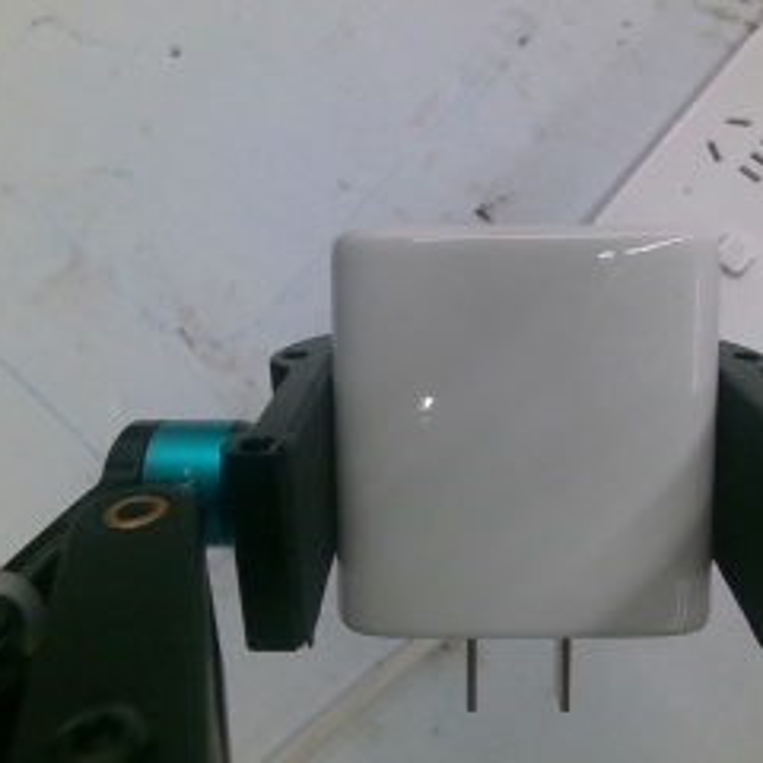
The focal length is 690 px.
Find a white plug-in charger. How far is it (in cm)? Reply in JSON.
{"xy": [529, 338], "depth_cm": 8.6}
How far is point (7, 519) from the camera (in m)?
0.26
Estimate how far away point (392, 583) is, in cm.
9.0
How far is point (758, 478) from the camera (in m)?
0.08
